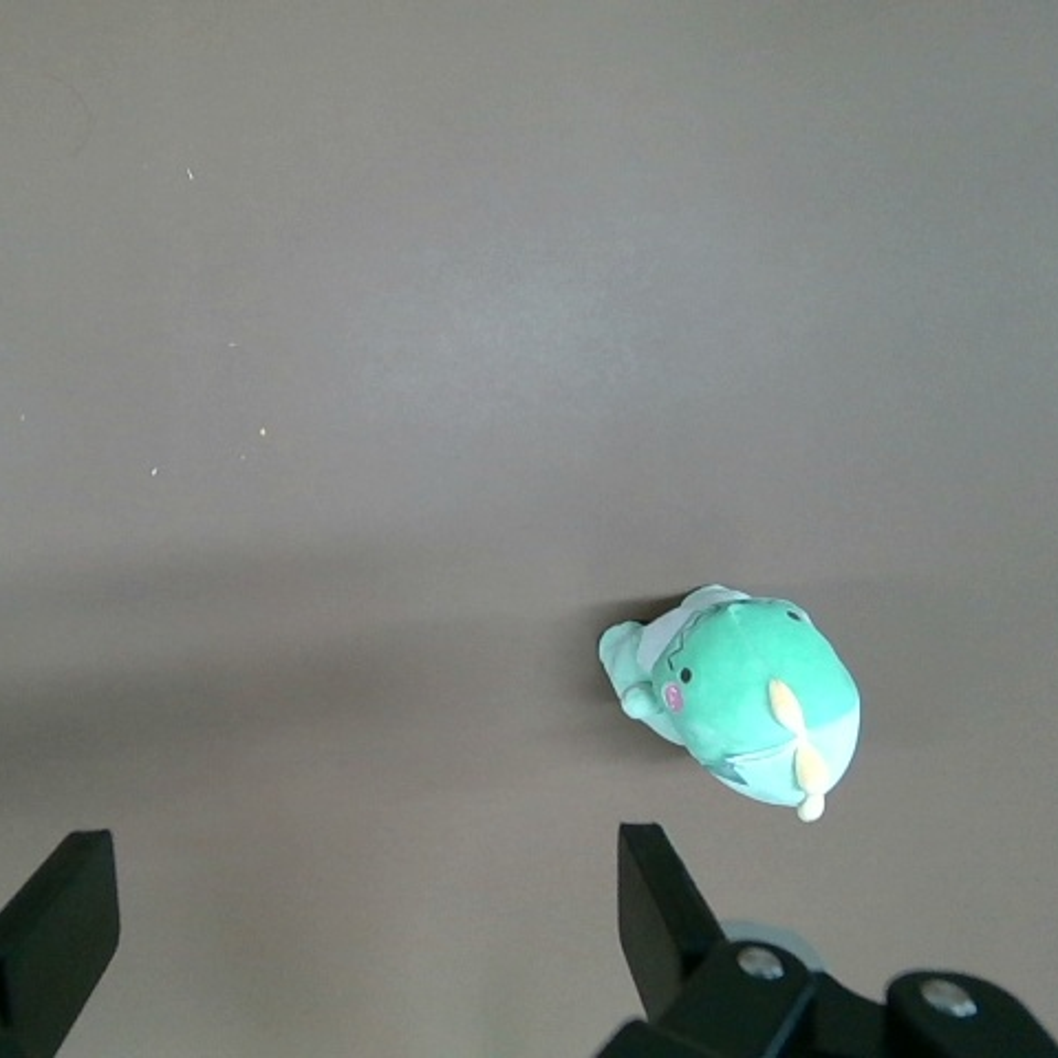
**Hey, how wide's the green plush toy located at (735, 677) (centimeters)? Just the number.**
10

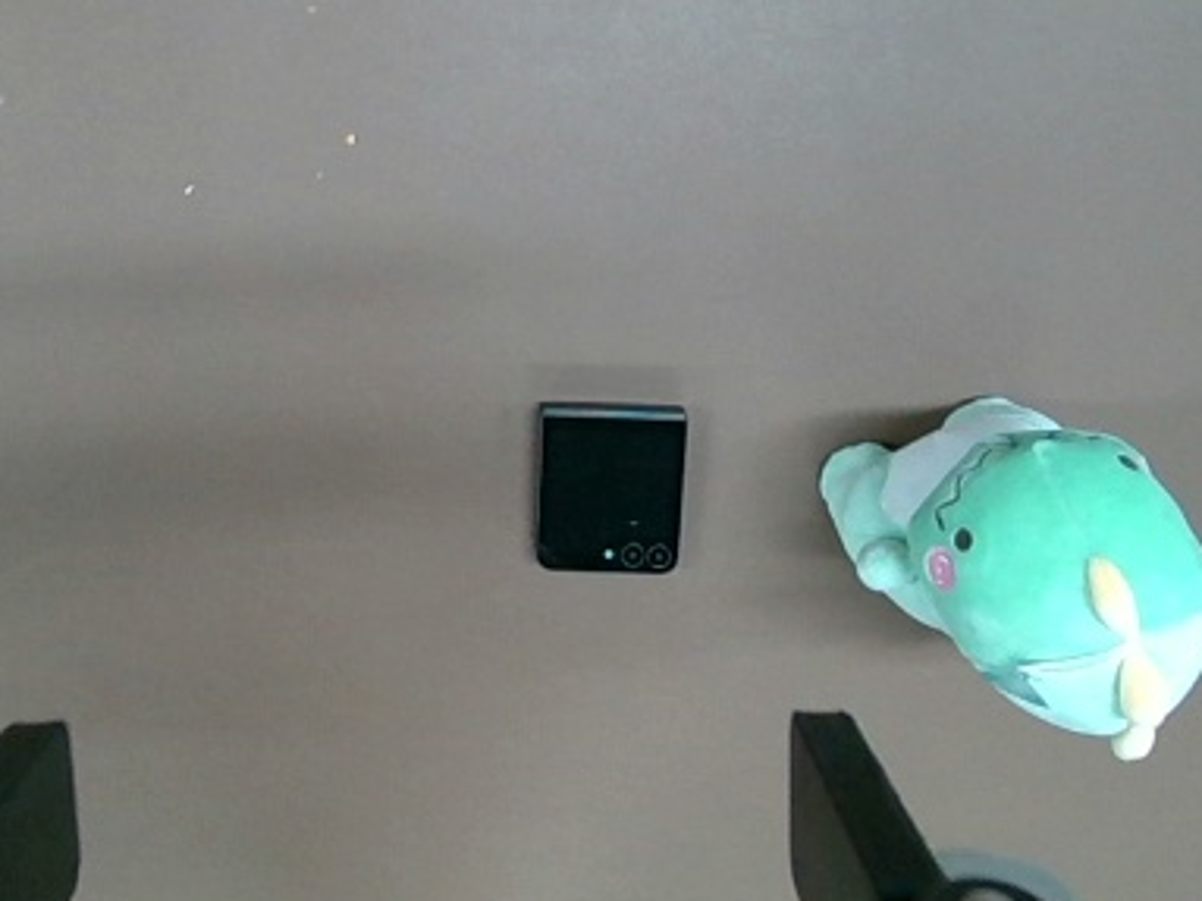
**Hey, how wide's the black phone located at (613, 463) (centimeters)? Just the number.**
7

